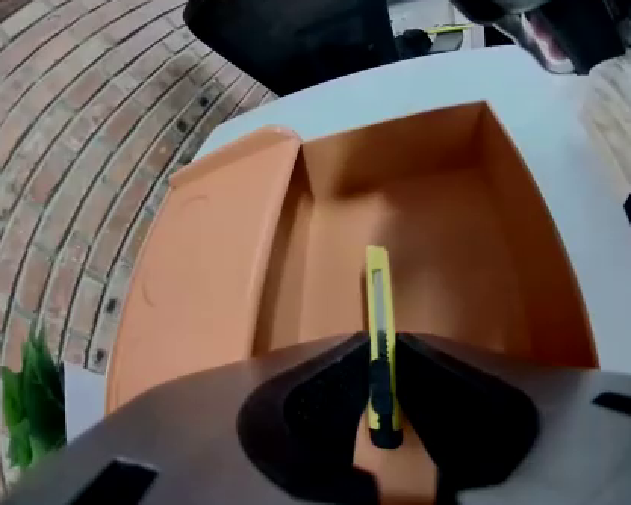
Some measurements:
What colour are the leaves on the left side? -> The leaves are green.
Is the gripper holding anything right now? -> Yes, it has a utility knife between its black fingers.
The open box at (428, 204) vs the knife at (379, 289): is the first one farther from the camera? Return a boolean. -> True
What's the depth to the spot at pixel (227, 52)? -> About 0.489 metres
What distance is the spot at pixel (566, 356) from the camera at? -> About 0.052 metres
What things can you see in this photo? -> There is a utility knife, an open box, a white table, a brick surface, some green leaves, a gripper and some dark objects at the top.
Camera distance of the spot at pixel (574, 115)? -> About 0.095 metres
